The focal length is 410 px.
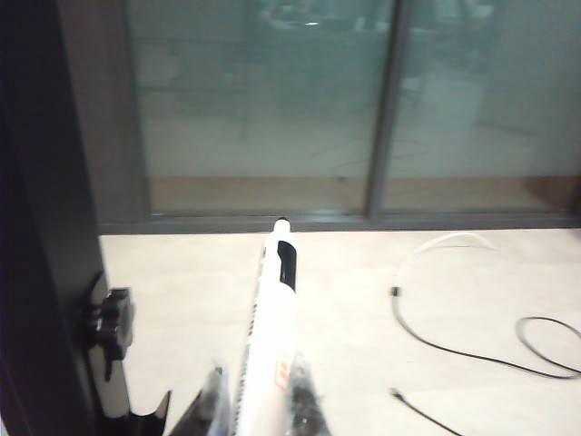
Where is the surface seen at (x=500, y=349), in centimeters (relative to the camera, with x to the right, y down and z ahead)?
(66.3, 42.9, 134.2)

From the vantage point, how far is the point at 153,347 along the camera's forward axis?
1.238m

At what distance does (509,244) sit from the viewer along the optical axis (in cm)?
193.9

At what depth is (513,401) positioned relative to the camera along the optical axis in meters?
1.164

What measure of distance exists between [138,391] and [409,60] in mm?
1454

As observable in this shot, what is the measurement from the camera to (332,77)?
1601 millimetres

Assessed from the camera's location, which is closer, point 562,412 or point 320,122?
point 562,412

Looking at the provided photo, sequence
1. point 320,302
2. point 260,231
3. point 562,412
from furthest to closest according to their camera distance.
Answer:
1. point 260,231
2. point 320,302
3. point 562,412

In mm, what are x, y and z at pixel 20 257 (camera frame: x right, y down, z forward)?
(-69, 10, 104)

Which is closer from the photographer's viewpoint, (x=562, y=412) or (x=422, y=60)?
(x=562, y=412)

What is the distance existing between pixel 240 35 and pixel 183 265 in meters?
0.877

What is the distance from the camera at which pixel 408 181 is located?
1868 mm

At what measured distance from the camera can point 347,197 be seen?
1.882 metres

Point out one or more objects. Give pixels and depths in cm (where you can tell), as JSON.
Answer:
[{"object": "loose cable", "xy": [470, 354]}, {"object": "glass wall", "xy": [271, 101]}, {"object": "pen", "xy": [270, 313], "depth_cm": 12.8}]

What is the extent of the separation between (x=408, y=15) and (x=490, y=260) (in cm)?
106.5

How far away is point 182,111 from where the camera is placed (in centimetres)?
158.5

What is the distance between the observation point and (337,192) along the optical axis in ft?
6.104

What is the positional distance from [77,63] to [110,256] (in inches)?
28.31
